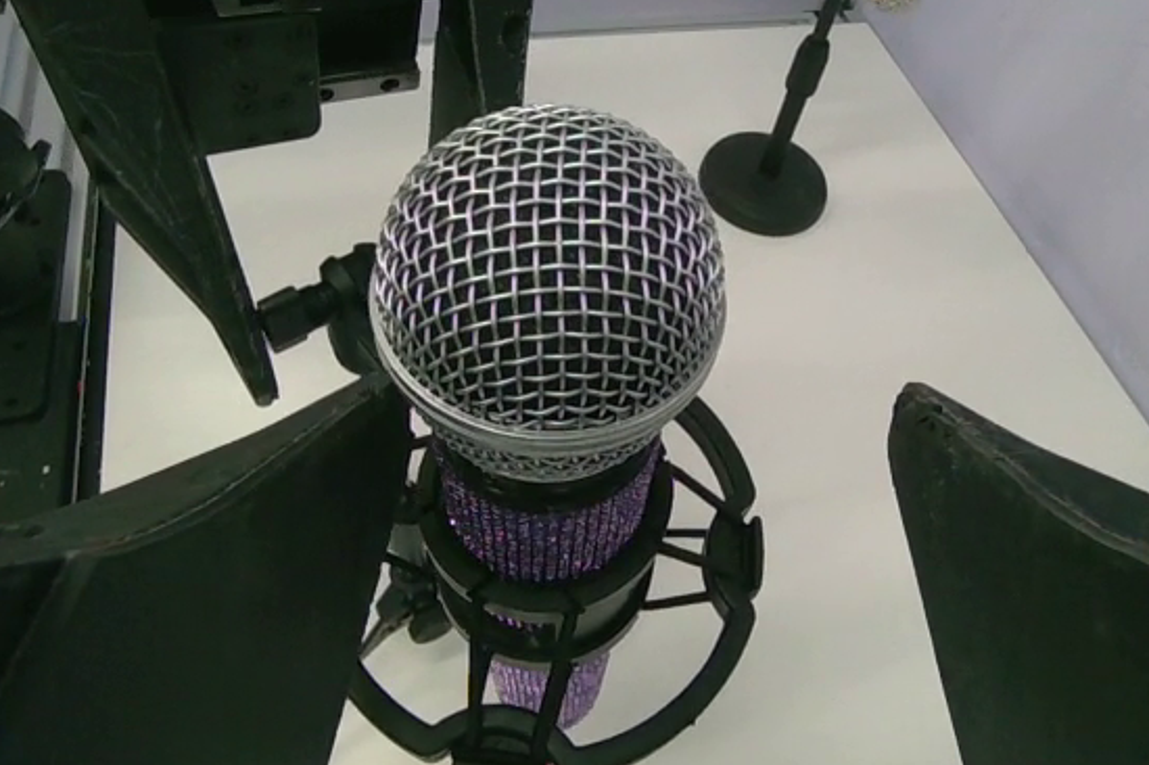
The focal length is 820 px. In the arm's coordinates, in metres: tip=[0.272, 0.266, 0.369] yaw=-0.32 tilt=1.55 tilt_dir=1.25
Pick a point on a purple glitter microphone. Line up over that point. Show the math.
Purple glitter microphone: pixel (548, 308)
Where the gripper would land: (645, 396)
Gap right in the image ≈ -0.020 m
Gap up in the image ≈ -0.016 m, after correcting for the viewing angle (in raw pixels, the point is above the landing spot)
Image right, in the arm's axes = (cos(yaw), sin(yaw)) = (cos(-0.32), sin(-0.32)) = (0.949, -0.315)
Image up, in the arm's axes = (-sin(yaw), cos(yaw)) = (0.315, 0.949)
Move = gap right × image right + gap up × image up = -0.020 × (0.949, -0.315) + (-0.016) × (0.315, 0.949) = (-0.024, -0.009) m
New position = tip + move = (0.272, 0.266) + (-0.024, -0.009) = (0.248, 0.257) m
Length of the move = √((-0.024)² + (-0.009)²) = 0.026 m
Lined up to begin with (within 0.02 m)? 0.026 ≥ 0.02, so no
